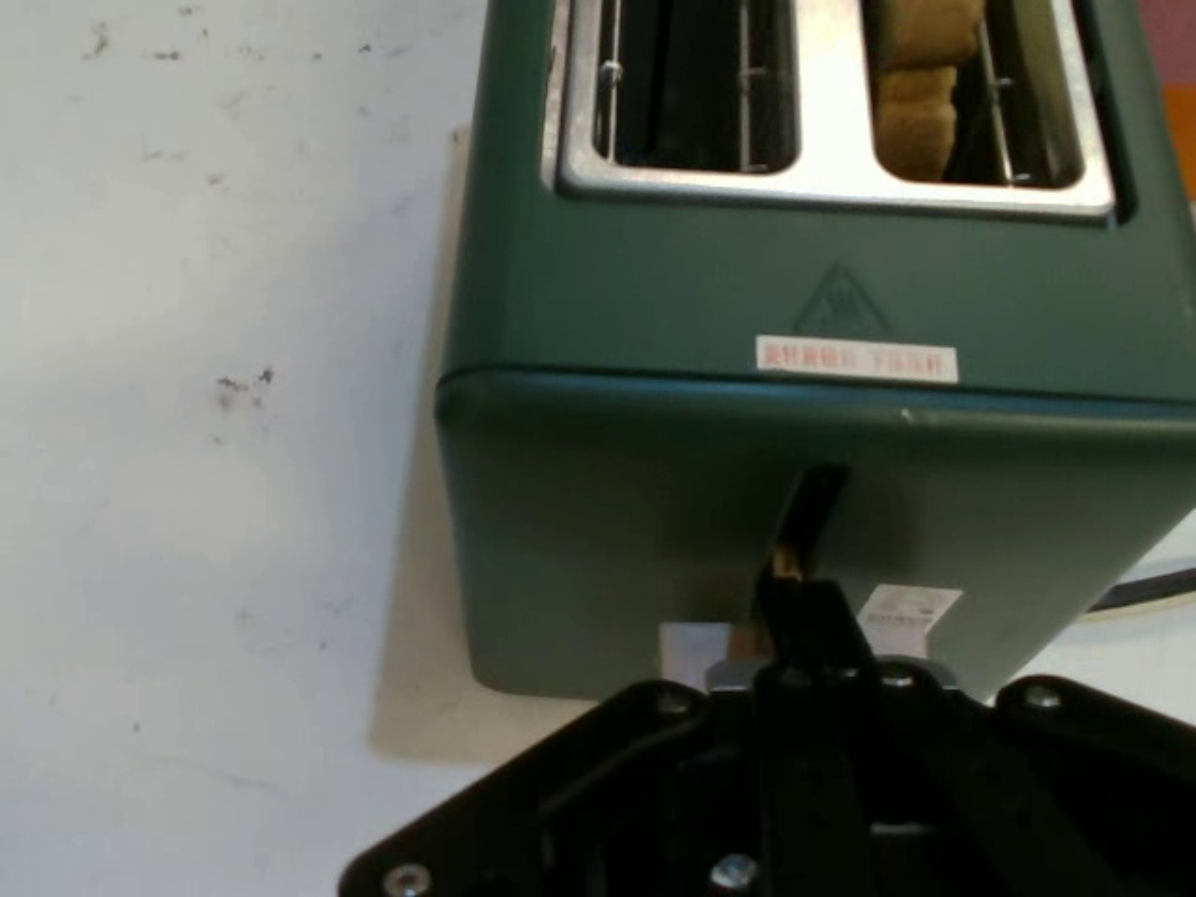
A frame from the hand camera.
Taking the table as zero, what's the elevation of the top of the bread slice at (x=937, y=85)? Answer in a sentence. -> It reaches 6.6 in.
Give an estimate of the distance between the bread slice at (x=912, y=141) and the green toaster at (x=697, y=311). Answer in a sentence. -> It's about 2.6 in.
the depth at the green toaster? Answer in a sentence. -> Its depth is about 6.8 in.
